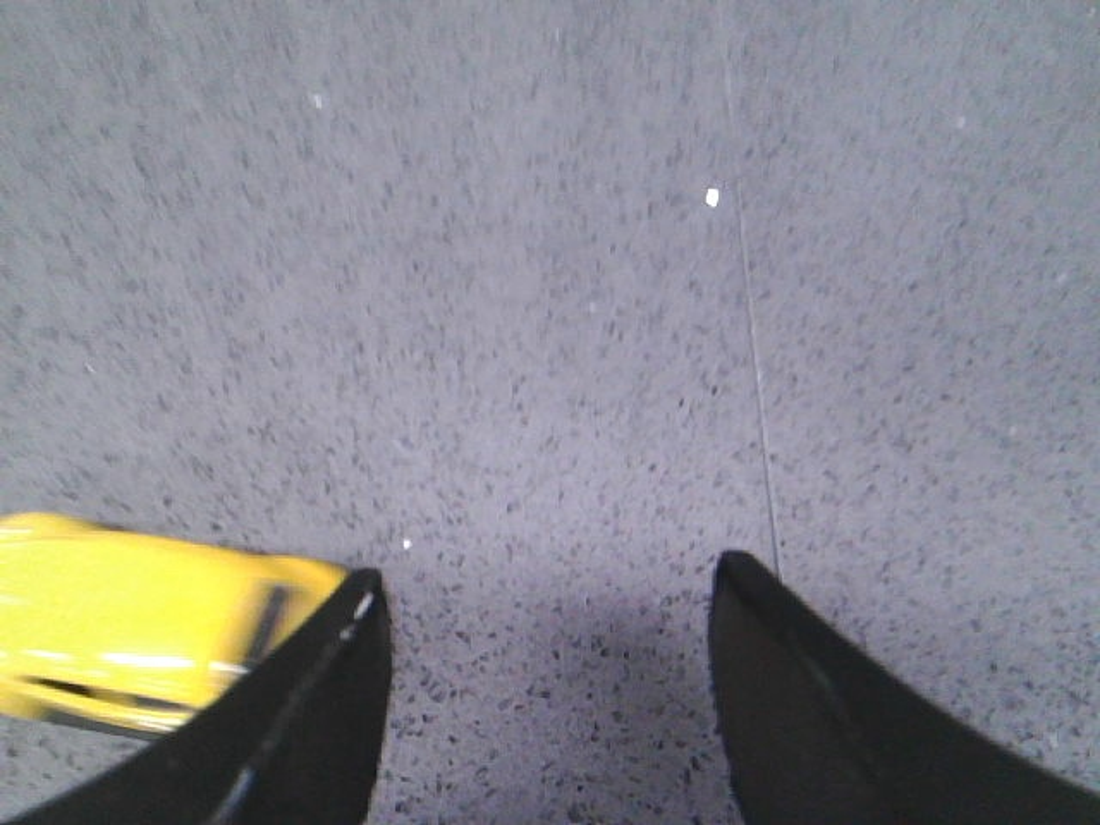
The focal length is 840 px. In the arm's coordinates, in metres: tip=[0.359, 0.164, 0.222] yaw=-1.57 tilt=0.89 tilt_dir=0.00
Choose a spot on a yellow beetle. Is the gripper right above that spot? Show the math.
Yellow beetle: at (128, 628)
Spot straight below the gripper: (569, 745)
Offset right in the image ≈ -0.103 m
Offset up in the image ≈ 0.023 m
Image right, in the arm's axes = (cos(yaw), sin(yaw)) = (cos(-1.57), sin(-1.57)) = (0.001, -1.000)
Image up, in the arm's axes = (-sin(yaw), cos(yaw)) = (1.000, 0.001)
Move = offset right * image right + offset up * image up = -0.103 * (0.001, -1.000) + 0.023 * (1.000, 0.001) = (0.023, 0.103) m
New position = tip + move = (0.359, 0.164) + (0.023, 0.103) = (0.382, 0.267) m
Length of the move = sqrt(0.023^2 + 0.103^2) = 0.106 m
Lined up (within 0.02 m)? 0.106 >= 0.02, so no
